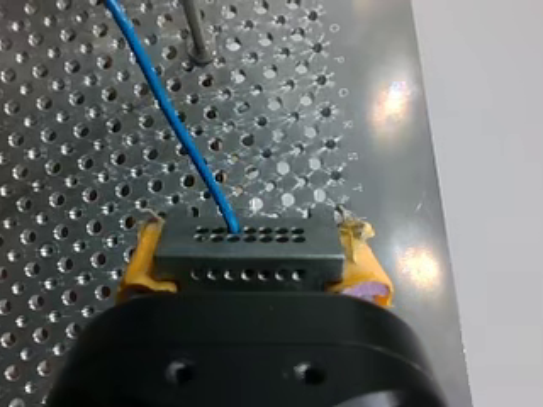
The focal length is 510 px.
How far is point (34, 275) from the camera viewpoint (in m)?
0.312

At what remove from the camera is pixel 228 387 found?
70mm

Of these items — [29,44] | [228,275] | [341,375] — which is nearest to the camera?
[341,375]

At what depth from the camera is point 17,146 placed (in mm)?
316

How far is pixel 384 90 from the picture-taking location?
333mm

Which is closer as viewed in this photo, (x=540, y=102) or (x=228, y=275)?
(x=228, y=275)

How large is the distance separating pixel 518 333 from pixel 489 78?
166 millimetres

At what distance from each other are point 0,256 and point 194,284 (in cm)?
25.0

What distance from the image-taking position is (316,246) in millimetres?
114

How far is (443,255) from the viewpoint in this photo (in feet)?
1.080

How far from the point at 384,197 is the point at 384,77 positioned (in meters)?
0.077

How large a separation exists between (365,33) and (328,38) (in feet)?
0.080

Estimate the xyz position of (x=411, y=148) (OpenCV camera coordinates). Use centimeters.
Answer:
(8.9, -3.5, 33.2)

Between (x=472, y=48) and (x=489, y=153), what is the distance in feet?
0.229

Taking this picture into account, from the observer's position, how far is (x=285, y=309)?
0.277 feet

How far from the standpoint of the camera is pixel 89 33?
0.327 m

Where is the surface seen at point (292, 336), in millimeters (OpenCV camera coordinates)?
(3, 21, 79)

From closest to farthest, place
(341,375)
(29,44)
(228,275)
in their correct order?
1. (341,375)
2. (228,275)
3. (29,44)

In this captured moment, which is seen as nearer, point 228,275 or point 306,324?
point 306,324

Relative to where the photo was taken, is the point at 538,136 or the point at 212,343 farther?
the point at 538,136

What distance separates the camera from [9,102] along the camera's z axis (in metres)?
0.317

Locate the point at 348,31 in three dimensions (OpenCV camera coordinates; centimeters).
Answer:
(5.0, -11.1, 33.5)

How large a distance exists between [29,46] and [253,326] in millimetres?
306
